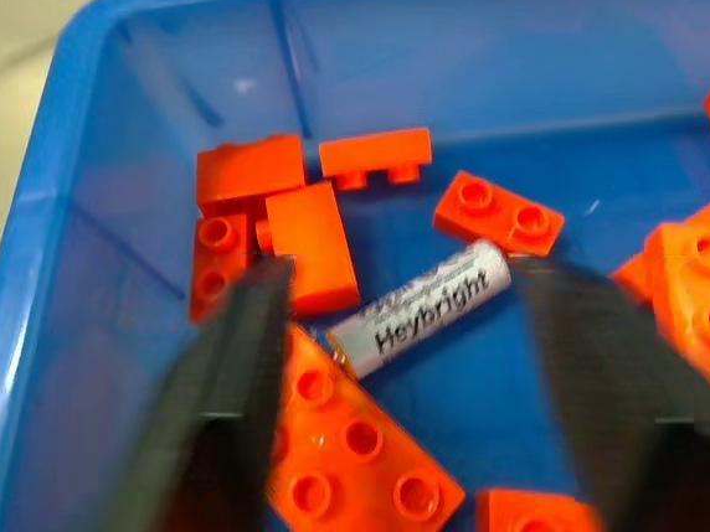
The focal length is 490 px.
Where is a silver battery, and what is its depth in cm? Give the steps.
Position in the image: (392, 324)
Edges: (337, 358), (503, 256)
Size in pixels = √((503 - 337)² + (358 - 256)²) = 195 px
Real size ≈ 5.2 cm
Distance = focal length · real size / size in pixels = 490 · 5.2 / 195 = 13.1 cm
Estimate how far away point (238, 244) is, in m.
0.140
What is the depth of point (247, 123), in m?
0.149
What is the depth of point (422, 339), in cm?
12.9
